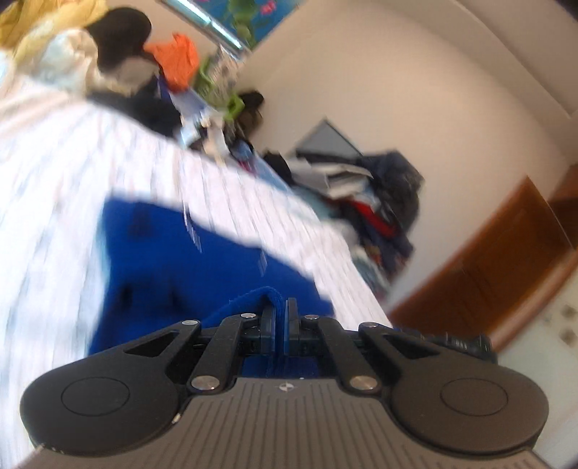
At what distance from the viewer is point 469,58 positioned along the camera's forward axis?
1737 mm

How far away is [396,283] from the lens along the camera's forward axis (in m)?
2.238

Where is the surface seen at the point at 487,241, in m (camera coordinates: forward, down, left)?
(1.869, -0.006, -1.773)

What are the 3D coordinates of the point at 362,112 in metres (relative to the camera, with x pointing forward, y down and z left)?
(2.276, -1.234, -0.735)

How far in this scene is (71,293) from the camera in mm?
199

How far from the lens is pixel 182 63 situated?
1.150m

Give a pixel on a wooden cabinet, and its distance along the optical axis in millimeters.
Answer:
(499, 260), 1824 millimeters

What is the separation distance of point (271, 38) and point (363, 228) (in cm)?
210.9

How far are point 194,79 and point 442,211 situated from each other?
97.25 inches

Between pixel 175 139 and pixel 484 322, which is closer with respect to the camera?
pixel 175 139

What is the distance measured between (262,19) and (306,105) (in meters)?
1.037

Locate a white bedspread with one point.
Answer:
(47,180)

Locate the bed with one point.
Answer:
(66, 156)

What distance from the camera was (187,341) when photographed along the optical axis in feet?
0.261

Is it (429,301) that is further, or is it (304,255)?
(429,301)

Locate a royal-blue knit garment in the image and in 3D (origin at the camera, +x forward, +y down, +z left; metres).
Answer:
[173,260], at (0.336, 0.024, 0.148)

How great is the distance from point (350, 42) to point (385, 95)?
797mm

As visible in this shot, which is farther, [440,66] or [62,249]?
[440,66]

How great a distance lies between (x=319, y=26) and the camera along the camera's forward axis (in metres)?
2.310

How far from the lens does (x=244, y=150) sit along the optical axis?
3.507ft

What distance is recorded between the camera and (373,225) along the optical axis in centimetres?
189.1
